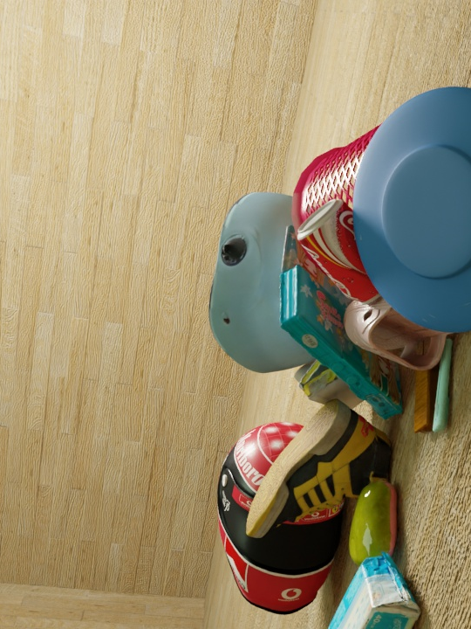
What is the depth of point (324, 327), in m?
1.00
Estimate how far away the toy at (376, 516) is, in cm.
98.5
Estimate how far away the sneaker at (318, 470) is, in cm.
108.3
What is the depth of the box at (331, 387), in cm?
109.9
